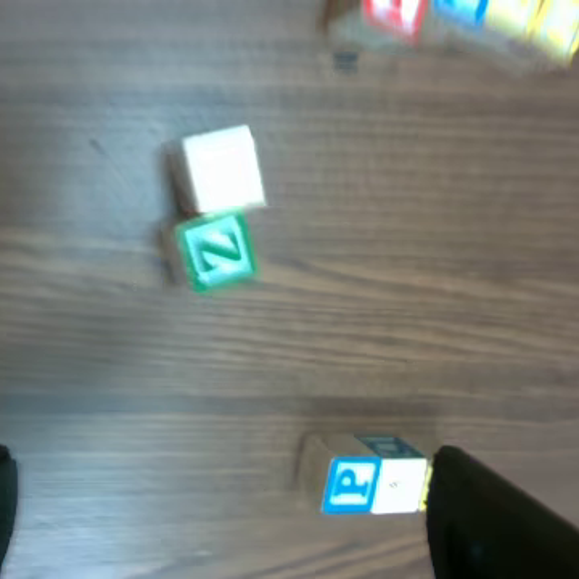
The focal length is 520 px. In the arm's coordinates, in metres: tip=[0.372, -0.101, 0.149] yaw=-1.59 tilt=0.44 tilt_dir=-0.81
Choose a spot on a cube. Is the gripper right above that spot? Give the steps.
Cube: pixel (214, 240)
Spot straight below the gripper: (104, 313)
Error right in the picture ≈ 0.042 m
Error up in the picture ≈ 0.035 m
Picture right, in the arm's axes = (cos(yaw), sin(yaw)) = (cos(-1.59), sin(-1.59)) = (-0.019, -1.000)
Picture up, in the arm's axes = (-sin(yaw), cos(yaw)) = (1.000, -0.019)
Move = error right × picture right + error up × picture up = 0.042 × (-0.019, -1.000) + 0.035 × (1.000, -0.019) = (0.034, -0.043) m
Target = tip + move = (0.372, -0.101) + (0.034, -0.043) = (0.406, -0.144) m
Length of the move = √(0.034² + (-0.043)²) = 0.055 m
Lined up (within 0.02 m)? 0.055 ≥ 0.02, so no
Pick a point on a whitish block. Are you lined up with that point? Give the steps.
Whitish block: pixel (217, 160)
Spot straight below the gripper: (104, 313)
Error right in the picture ≈ 0.044 m
Error up in the picture ≈ 0.068 m
Picture right, in the arm's axes = (cos(yaw), sin(yaw)) = (cos(-1.59), sin(-1.59)) = (-0.019, -1.000)
Picture up, in the arm's axes = (-sin(yaw), cos(yaw)) = (1.000, -0.019)
Move = error right × picture right + error up × picture up = 0.044 × (-0.019, -1.000) + 0.068 × (1.000, -0.019) = (0.067, -0.045) m
Target = tip + move = (0.372, -0.101) + (0.067, -0.045) = (0.439, -0.146) m
Length of the move = √(0.067² + (-0.045)²) = 0.081 m
Lined up (within 0.02 m)? 0.081 ≥ 0.02, so no
